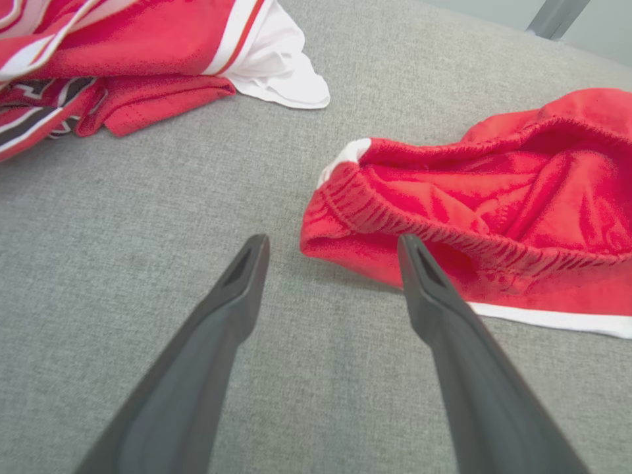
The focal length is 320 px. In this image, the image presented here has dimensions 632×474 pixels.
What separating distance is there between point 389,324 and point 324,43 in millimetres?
214

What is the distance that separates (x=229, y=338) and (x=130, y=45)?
0.17 m

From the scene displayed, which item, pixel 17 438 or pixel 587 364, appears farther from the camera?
pixel 587 364

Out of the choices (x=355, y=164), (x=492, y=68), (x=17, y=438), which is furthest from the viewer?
(x=492, y=68)

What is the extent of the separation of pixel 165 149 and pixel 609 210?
24.5 cm

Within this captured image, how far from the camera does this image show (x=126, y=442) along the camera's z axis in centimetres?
5.3

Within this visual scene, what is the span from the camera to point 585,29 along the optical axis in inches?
22.45

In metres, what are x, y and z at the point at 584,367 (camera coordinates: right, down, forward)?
(0.141, 0.068, 0.162)

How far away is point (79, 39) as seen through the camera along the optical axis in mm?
163

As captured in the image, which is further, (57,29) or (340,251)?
(57,29)

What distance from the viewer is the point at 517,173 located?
6.63 inches

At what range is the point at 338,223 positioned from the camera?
11.7 centimetres

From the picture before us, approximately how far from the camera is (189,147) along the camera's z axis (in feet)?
0.61

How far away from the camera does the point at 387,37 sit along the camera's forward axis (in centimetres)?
26.2

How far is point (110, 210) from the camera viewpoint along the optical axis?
166 mm

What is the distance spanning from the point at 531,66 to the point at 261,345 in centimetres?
32.6

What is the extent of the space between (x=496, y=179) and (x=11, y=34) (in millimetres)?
267

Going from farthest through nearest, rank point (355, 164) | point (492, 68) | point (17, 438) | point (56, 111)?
point (492, 68) → point (56, 111) → point (17, 438) → point (355, 164)

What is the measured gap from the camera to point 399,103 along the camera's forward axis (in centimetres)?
22.3

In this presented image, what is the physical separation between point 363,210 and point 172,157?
12.6 centimetres

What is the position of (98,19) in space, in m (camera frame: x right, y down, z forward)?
(-0.117, -0.118, 0.167)

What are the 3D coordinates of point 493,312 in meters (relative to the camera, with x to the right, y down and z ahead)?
(0.092, 0.039, 0.164)
